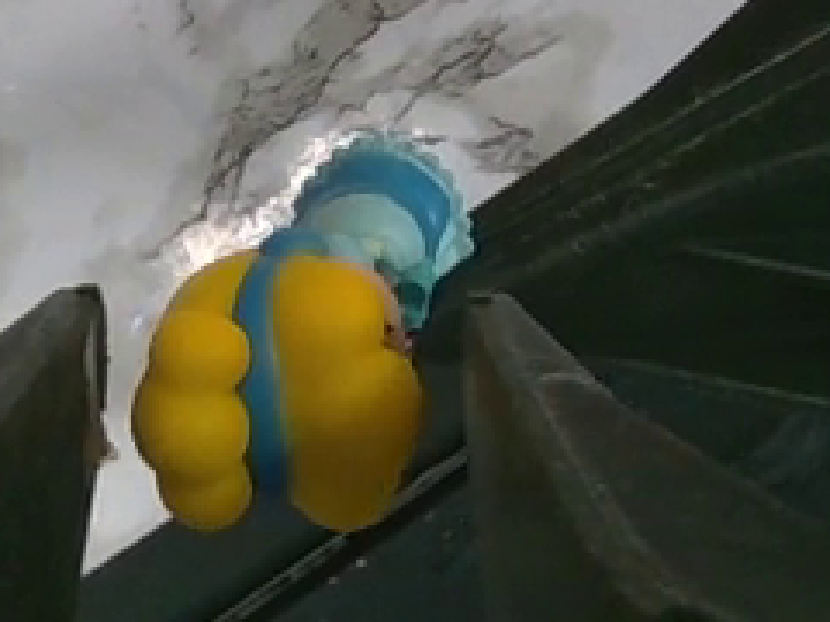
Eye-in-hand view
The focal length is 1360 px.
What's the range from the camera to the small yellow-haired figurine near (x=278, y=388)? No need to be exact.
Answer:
The depth is 0.13 m.
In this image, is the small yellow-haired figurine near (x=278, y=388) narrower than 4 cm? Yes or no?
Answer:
Yes.
